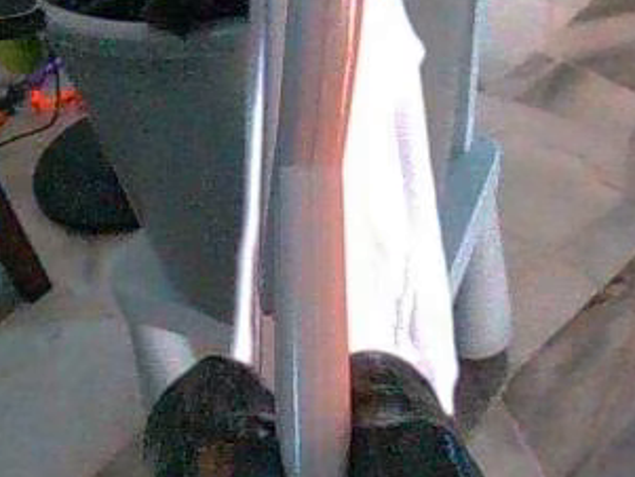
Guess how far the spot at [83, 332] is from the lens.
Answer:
106.9 centimeters.
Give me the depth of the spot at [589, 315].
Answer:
102.0 centimeters.
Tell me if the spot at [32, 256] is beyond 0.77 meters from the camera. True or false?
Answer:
True.
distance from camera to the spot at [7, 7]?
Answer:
17.8 centimeters.
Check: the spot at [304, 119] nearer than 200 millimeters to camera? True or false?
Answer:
True.
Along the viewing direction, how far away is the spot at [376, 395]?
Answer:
8.1 centimeters.
